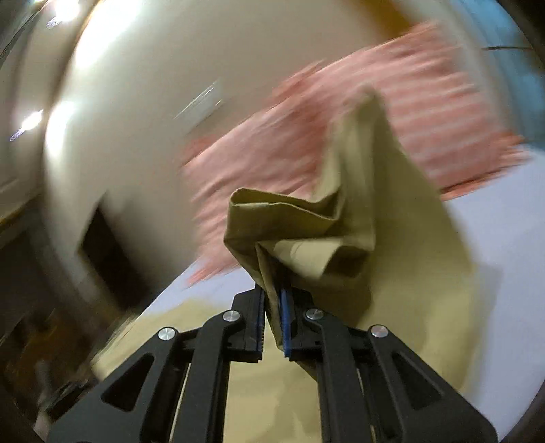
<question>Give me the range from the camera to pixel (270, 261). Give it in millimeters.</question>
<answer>102mm.</answer>
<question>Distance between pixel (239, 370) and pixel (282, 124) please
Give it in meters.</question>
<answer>They're about 0.534m apart.</answer>
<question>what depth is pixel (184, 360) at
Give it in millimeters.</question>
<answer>I'd say 61mm.</answer>
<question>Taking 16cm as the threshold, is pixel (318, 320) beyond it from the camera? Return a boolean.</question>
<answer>false</answer>
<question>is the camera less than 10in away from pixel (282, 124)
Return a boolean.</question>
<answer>false</answer>
